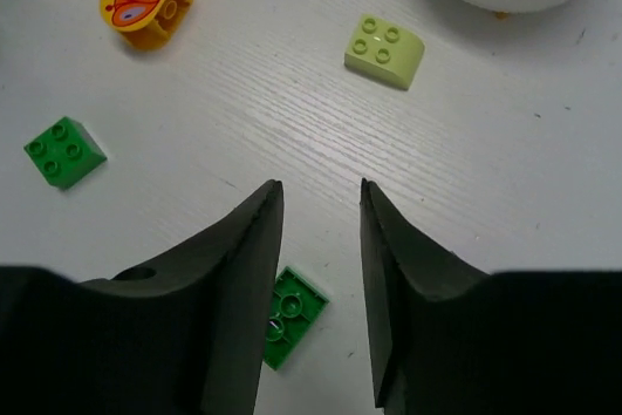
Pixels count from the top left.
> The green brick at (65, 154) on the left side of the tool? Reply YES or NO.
YES.
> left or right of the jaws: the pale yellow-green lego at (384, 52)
Right.
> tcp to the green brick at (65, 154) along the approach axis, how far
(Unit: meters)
~0.087 meters.
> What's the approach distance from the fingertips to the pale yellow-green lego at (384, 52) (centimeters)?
~15.0 centimeters.
